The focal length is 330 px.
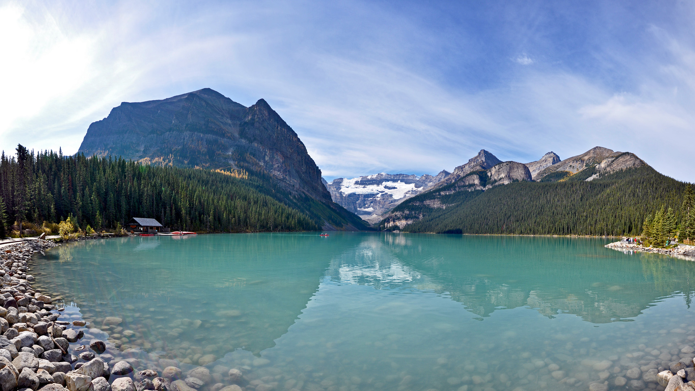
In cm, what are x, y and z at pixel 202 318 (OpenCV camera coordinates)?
(-695, 586, 1576)

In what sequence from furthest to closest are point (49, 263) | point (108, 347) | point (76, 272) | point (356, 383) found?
point (49, 263) → point (76, 272) → point (108, 347) → point (356, 383)

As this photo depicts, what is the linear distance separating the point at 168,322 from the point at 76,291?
9.95 meters

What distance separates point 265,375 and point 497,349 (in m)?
8.77

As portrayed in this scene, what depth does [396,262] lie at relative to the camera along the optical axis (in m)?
46.0

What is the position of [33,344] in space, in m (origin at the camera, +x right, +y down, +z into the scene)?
(-9.55, 4.53, 10.02)

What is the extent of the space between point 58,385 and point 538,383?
42.0 ft

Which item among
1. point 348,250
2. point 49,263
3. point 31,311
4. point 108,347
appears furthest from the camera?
point 348,250

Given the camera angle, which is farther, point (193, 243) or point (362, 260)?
point (193, 243)

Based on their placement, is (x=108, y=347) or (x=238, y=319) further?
(x=238, y=319)

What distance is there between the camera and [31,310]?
556 inches

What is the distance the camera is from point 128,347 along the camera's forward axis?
38.8 ft

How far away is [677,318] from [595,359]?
10.4 meters

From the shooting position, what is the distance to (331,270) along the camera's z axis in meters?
34.6

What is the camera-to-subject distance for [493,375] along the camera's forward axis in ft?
34.3

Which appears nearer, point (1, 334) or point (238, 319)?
point (1, 334)

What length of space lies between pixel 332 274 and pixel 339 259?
50.3ft

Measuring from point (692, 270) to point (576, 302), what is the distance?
29074mm

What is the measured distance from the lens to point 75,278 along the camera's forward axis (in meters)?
24.3

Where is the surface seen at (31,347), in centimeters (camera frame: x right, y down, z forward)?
(-933, 449, 974)

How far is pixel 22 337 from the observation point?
9906mm

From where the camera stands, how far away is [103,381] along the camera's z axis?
8195mm

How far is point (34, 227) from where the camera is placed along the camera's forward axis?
6366 cm
